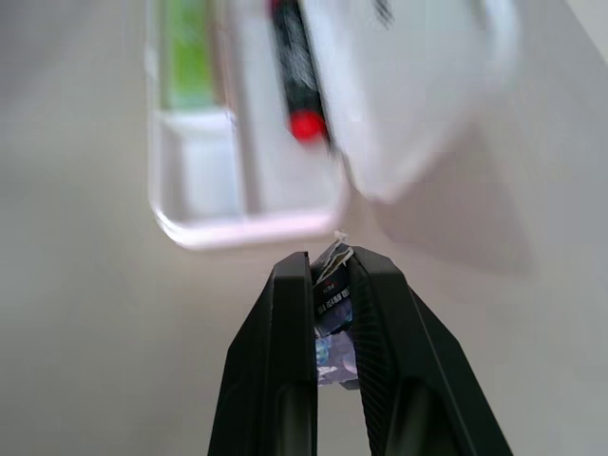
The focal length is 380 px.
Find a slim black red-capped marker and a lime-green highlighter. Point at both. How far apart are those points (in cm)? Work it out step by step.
Slim black red-capped marker: pixel (298, 78), depth ≈ 18.6 cm
Lime-green highlighter: pixel (186, 78), depth ≈ 18.4 cm
Offset in the image plane ≈ 5.5 cm
Depth offset = 18.6 - 18.4 = 0.2 cm
Distance = √(offset in the image plane² + depth offset²) = √(5.5² + 0.2²) = 5.5 cm
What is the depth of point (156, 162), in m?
0.169
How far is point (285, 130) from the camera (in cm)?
19.0
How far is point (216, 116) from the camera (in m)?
0.180
